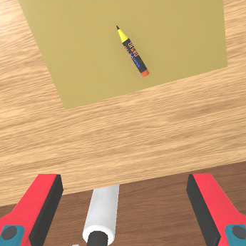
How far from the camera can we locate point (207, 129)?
1.377ft

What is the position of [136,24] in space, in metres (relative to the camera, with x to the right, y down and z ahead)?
(0.024, -0.170, 0.342)

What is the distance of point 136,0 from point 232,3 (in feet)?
0.52

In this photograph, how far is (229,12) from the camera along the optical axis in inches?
12.94

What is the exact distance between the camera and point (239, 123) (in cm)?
41.1

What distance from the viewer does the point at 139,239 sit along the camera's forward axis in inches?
63.33

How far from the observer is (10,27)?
0.35 m

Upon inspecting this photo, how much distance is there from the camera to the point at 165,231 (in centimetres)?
155.6

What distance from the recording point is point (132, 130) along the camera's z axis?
16.89 inches

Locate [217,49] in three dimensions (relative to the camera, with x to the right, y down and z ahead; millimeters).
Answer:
(169, -131, 352)

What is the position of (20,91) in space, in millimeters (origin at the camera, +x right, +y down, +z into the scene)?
(-208, -63, 404)

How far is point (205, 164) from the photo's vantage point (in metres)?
0.46

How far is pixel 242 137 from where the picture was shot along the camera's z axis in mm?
424
